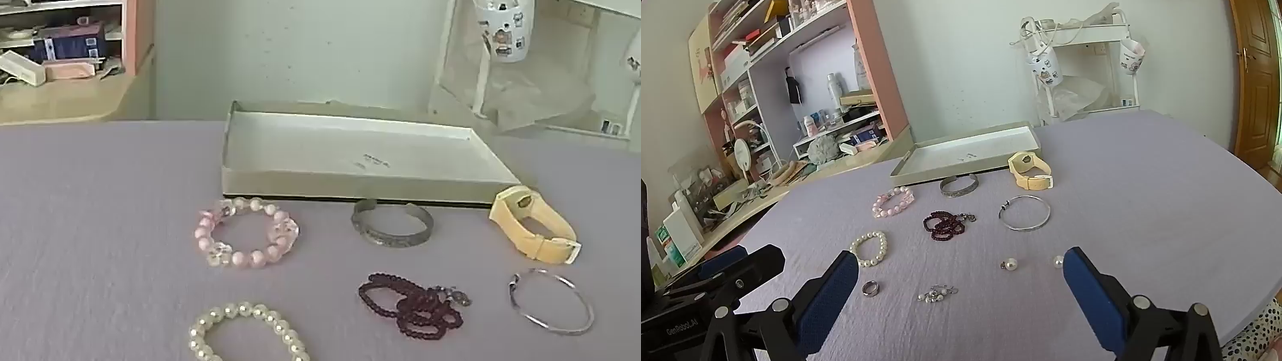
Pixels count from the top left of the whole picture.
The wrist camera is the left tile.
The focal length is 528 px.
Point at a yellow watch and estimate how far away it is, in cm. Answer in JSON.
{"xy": [532, 214], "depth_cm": 46.4}
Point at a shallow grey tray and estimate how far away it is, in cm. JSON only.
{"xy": [361, 158], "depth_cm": 54.2}
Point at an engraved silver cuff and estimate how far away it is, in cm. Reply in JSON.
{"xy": [393, 223], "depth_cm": 44.1}
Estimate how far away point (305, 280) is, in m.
0.357
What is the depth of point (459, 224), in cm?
45.7
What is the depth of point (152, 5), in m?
0.849
